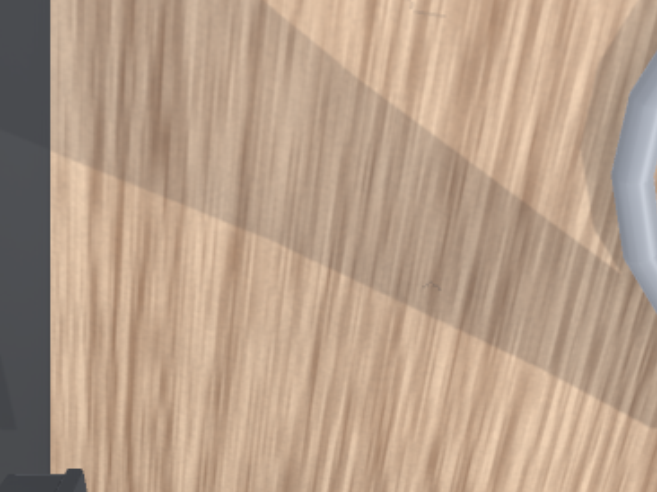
Are the camera and pixel x=94, y=381 separated by more than 10in? Return a boolean. false
Are the camera and pixel x=478, y=469 separated by more than 10in? Return a boolean. false
Are the camera and pixel x=471, y=478 separated by more than 4in? Return a boolean. true
Are the camera and pixel x=185, y=379 separated by more than 10in? Return a boolean. false
Are the camera and pixel x=135, y=365 separated by more than 9in? Return a boolean. false
Are the camera and pixel x=442, y=81 separated by more than 2in? Return a boolean. true
Estimate the camera's range to pixel x=221, y=291. Roughly is fine. around 5in
Please estimate how far pixel x=471, y=478 lies from pixel x=135, y=365. Roughly is fine. around 2in
